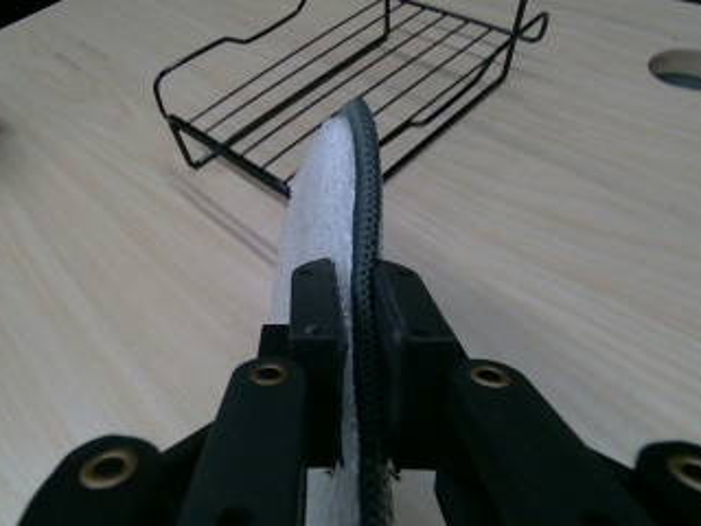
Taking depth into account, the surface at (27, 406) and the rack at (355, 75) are 29.7 cm apart.
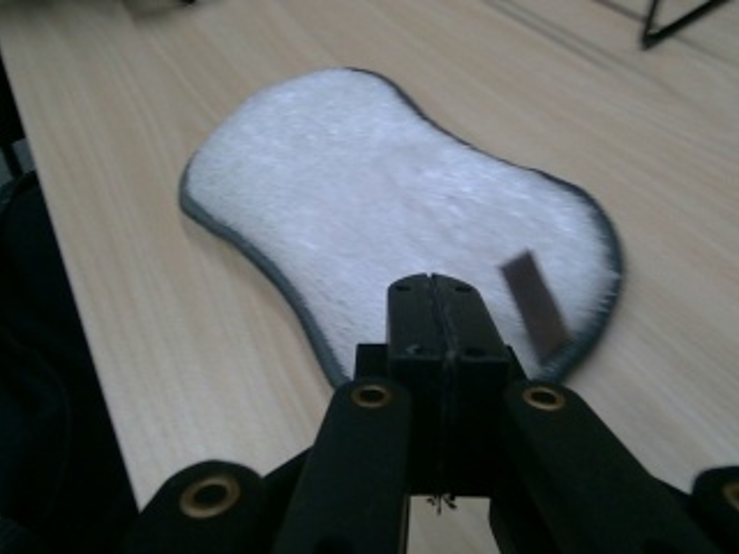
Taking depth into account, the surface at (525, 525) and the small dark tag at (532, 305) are 8.5 cm apart.
